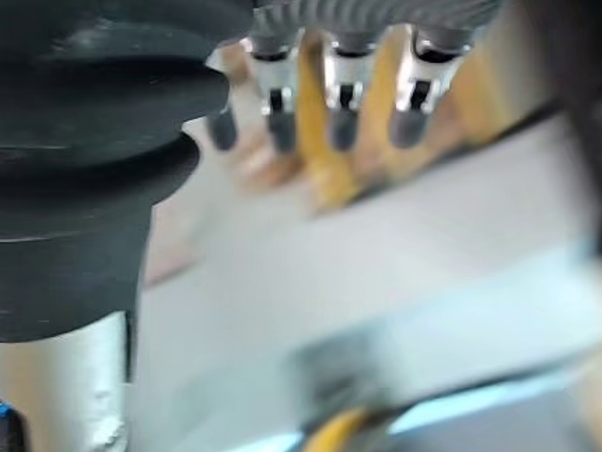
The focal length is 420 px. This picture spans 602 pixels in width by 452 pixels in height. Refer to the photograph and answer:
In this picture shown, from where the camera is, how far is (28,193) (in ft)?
0.201

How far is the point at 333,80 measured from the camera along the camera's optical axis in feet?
0.548

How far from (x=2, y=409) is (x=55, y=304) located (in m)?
0.037

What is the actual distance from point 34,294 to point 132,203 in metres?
0.026

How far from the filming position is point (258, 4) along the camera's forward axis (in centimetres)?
7.3

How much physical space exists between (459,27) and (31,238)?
117mm

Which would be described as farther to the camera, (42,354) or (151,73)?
(42,354)

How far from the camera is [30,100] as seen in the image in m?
0.049

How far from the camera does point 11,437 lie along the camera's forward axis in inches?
4.04

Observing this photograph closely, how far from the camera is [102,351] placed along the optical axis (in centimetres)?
9.6

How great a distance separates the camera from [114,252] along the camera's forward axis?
0.266 feet

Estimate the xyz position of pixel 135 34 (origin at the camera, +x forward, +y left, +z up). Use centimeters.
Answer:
(5.3, 2.2, 2.5)

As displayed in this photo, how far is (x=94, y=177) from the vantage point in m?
0.067

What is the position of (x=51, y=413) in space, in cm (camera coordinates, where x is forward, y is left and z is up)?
(9.9, 5.8, -4.4)

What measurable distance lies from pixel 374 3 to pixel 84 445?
139mm

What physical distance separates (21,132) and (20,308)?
4.3cm

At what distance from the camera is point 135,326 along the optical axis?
0.341ft

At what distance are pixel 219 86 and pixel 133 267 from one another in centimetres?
4.3

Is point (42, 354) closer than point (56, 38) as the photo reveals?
No

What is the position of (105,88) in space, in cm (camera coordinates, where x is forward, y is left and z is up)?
(5.4, 2.6, 1.8)
